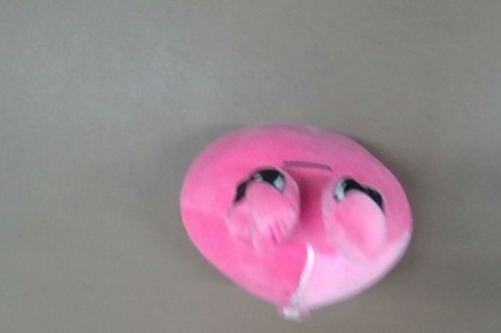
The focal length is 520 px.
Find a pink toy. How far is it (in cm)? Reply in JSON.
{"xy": [294, 211], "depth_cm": 33.2}
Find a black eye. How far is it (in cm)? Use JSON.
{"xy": [348, 184], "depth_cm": 33.8}
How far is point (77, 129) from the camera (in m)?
0.496
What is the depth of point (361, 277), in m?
0.392
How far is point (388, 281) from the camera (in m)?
0.515
